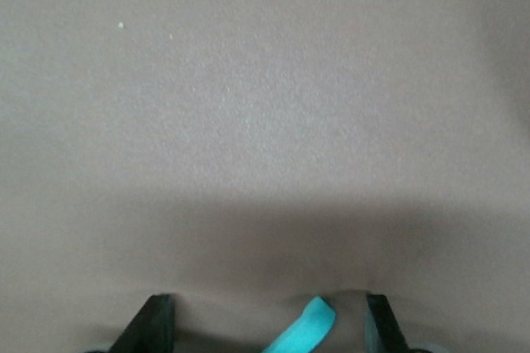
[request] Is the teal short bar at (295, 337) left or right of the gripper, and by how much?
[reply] Right 1.1 cm
